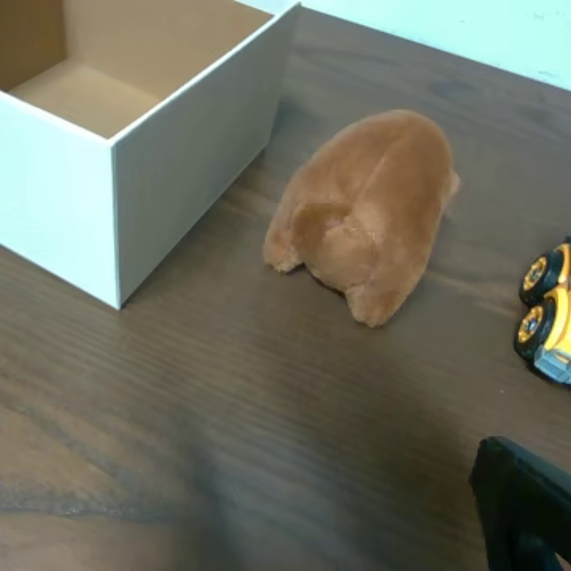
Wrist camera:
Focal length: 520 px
In camera coordinates, the plush at (367, 197) has a depth of 24 centimetres.
Edge to edge, the plush at (367, 197) spans 8 centimetres.
